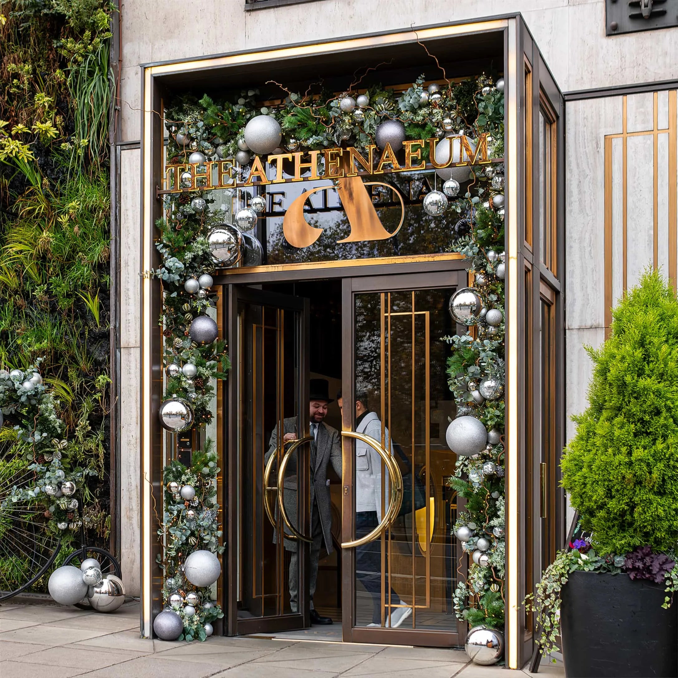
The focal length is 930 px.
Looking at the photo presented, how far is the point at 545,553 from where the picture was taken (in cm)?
595

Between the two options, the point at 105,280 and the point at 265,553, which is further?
the point at 105,280

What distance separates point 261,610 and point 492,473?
7.07 ft

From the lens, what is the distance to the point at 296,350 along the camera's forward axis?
704 centimetres

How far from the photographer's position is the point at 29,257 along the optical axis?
837 cm

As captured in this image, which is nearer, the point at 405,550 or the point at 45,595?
the point at 405,550

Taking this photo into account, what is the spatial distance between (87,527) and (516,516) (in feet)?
13.9

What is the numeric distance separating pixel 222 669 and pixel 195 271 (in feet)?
8.77

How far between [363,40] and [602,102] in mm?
1874

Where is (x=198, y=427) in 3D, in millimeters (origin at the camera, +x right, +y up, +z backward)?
(-986, -619, -6508)

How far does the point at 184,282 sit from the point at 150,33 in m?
2.87

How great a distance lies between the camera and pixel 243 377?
670 centimetres

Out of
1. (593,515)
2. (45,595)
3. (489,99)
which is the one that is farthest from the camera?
(45,595)

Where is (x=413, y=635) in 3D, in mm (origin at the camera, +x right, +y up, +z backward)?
(486, -1944, -6086)

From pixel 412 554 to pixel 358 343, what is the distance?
1.46m

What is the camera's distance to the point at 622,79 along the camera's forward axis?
6.61 metres

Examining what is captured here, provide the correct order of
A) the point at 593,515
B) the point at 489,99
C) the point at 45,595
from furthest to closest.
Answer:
the point at 45,595
the point at 489,99
the point at 593,515

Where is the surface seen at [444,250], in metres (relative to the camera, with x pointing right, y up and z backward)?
(0.71, 0.60, -6.27)

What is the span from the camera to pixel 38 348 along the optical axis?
8.16m

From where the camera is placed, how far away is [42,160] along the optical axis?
27.9ft

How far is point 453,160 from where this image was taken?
5.87 metres

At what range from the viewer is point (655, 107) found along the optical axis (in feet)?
21.3

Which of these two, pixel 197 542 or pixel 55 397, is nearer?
pixel 197 542
